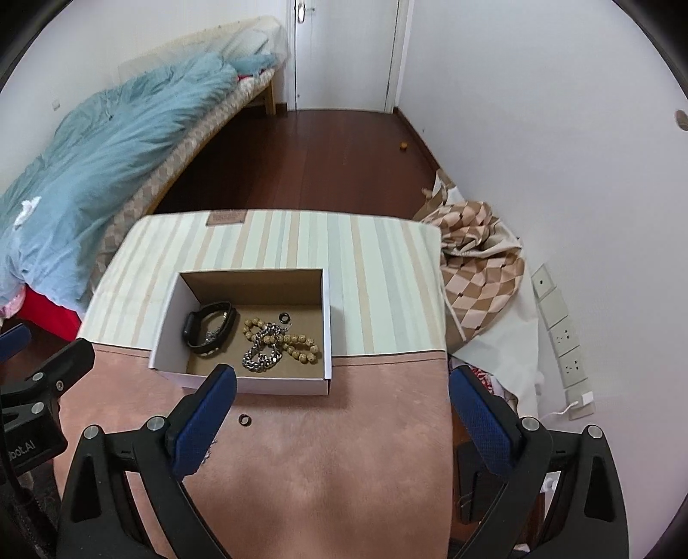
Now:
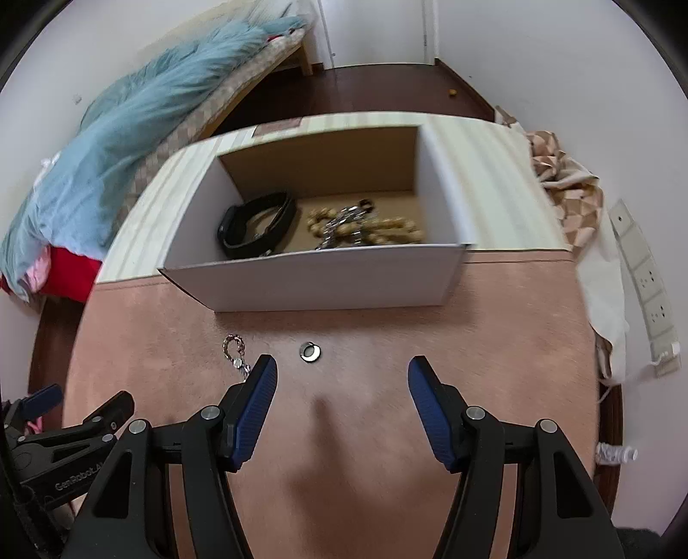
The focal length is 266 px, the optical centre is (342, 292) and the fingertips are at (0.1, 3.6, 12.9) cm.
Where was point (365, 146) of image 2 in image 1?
[284, 281]
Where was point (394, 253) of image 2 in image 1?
[287, 381]
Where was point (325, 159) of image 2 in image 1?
[256, 286]
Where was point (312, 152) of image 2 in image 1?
[247, 282]
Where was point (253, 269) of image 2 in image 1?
[207, 378]
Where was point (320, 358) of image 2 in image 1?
[251, 424]
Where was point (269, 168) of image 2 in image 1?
[217, 287]
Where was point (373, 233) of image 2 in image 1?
[286, 343]
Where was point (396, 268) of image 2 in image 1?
[290, 385]
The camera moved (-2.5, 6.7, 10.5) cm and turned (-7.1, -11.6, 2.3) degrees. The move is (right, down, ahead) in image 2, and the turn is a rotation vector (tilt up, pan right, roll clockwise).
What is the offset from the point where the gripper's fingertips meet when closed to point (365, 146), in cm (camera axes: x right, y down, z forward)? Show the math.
Match in image 1: (284, 281)
Lens distortion: too large to triangulate
Depth ≈ 18.7 cm
Right of the camera ≈ 1.8 cm
Down from the camera ≈ -11.5 cm
From the fingertips = (right, down, depth) − fingertips = (1.8, -11.5, 18.7) − (0.1, 3.6, 12.9) = (1.7, -15.1, 5.8) cm
Between the fingers? no
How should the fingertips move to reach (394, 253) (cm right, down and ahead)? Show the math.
Match in image 1: (287, 381)
Lens distortion: too large to triangulate
Depth ≈ 12.1 cm
Right of the camera = (x − centre x) × depth ÷ focal length = (394 − 342) × 12.1 ÷ 266 = 2.4 cm
Down from the camera = (y − centre y) × depth ÷ focal length = (253 − 292) × 12.1 ÷ 266 = -1.8 cm
From the fingertips = (right, down, depth) − fingertips = (2.4, -1.8, 12.1) − (0.1, 3.6, 12.9) = (2.3, -5.4, -0.8) cm
Between the fingers? no
